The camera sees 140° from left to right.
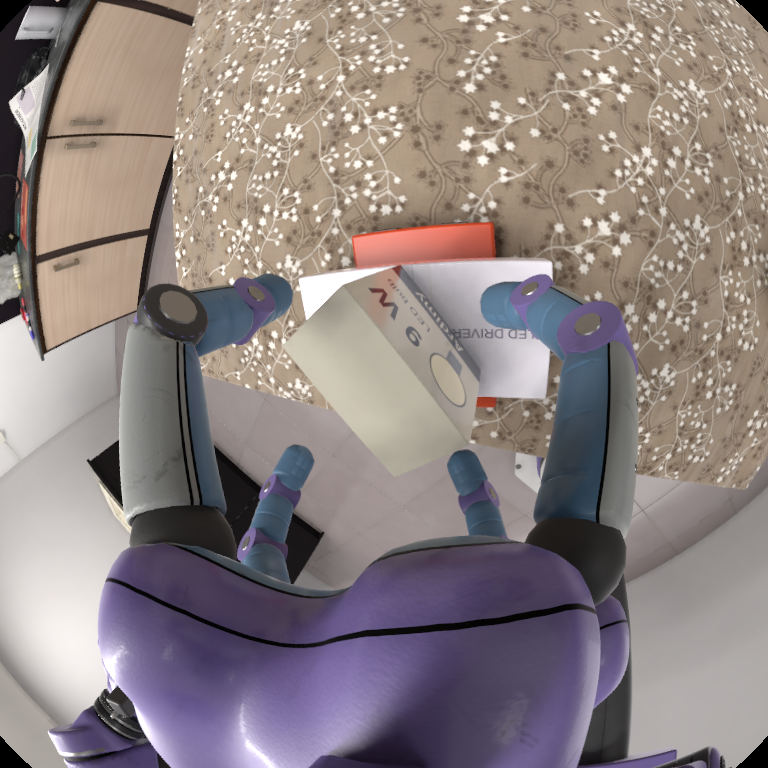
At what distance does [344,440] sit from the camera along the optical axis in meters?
1.481

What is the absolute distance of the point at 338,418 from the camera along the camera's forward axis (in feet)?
4.696

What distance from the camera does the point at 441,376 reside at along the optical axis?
174 millimetres

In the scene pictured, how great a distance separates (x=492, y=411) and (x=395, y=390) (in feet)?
0.670

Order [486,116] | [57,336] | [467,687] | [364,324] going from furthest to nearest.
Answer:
[57,336], [486,116], [364,324], [467,687]

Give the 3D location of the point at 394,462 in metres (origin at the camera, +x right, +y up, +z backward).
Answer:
(0.006, -0.046, -0.182)

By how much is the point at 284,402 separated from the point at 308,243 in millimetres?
1289

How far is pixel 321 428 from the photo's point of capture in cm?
149.8

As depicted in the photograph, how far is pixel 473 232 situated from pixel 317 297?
0.466 feet

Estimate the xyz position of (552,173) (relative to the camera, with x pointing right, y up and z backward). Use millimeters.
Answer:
(148, 184, -204)

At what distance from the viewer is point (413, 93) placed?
0.672 ft

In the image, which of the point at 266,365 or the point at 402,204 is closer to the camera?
the point at 402,204

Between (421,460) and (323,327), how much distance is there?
0.091 m

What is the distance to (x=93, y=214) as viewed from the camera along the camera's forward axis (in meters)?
0.834

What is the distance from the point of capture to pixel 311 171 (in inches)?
10.69

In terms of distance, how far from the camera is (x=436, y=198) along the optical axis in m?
0.251

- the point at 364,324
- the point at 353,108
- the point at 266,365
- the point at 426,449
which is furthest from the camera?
the point at 266,365

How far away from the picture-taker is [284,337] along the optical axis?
376mm

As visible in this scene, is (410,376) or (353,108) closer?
(410,376)

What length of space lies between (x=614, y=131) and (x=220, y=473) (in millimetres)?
2214

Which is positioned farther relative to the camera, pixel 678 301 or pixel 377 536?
pixel 377 536

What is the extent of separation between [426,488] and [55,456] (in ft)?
9.979

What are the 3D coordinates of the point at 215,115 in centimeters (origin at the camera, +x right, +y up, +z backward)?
(-22.0, 35.1, -26.1)
